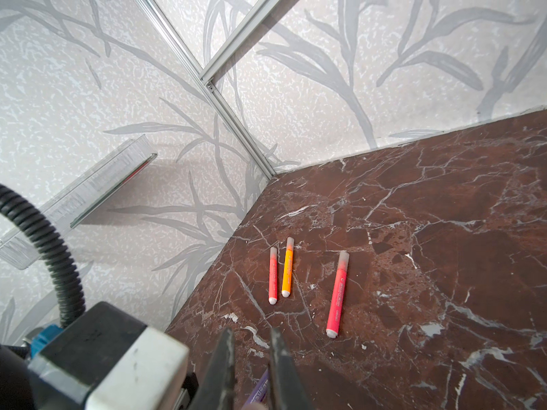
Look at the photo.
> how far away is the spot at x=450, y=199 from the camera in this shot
Around 38.5 centimeters.
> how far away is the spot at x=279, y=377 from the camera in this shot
Around 6.6 centimeters.
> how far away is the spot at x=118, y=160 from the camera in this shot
Around 49.5 centimeters.
